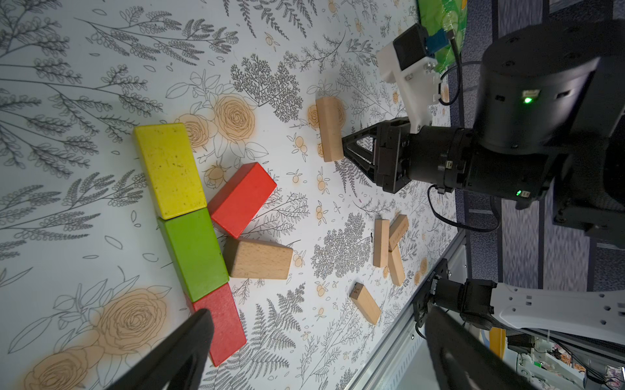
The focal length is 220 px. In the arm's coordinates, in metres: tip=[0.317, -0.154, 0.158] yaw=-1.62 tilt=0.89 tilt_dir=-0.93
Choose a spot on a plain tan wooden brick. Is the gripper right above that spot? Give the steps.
Plain tan wooden brick: at (255, 259)
Where the gripper would land: (221, 267)
Gap right in the image ≈ 0.029 m
Gap up in the image ≈ 0.000 m
Image right, in the arm's axes = (cos(yaw), sin(yaw)) = (cos(-1.62), sin(-1.62)) = (-0.049, -0.999)
Image up, in the arm's axes = (-sin(yaw), cos(yaw)) = (0.999, -0.049)
Move = gap right * image right + gap up * image up = 0.029 * (-0.049, -0.999) + 0.000 * (0.999, -0.049) = (-0.001, -0.029) m
New position = tip + move = (0.317, -0.154) + (-0.001, -0.029) = (0.316, -0.183) m
Length of the move = sqrt((-0.001)^2 + (-0.029)^2) = 0.029 m
Lined up (within 0.02 m)? 0.029 >= 0.02, so no
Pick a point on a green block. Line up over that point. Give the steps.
Green block: at (187, 232)
Where the gripper would land: (221, 267)
Gap right in the image ≈ -0.025 m
Gap up in the image ≈ 0.028 m
Image right, in the arm's axes = (cos(yaw), sin(yaw)) = (cos(-1.62), sin(-1.62)) = (-0.049, -0.999)
Image up, in the arm's axes = (-sin(yaw), cos(yaw)) = (0.999, -0.049)
Move = gap right * image right + gap up * image up = -0.025 * (-0.049, -0.999) + 0.028 * (0.999, -0.049) = (0.029, 0.024) m
New position = tip + move = (0.317, -0.154) + (0.029, 0.024) = (0.346, -0.130) m
Length of the move = sqrt(0.029^2 + 0.024^2) = 0.038 m
Lined up already (within 0.02 m)? 0.038 >= 0.02, so no
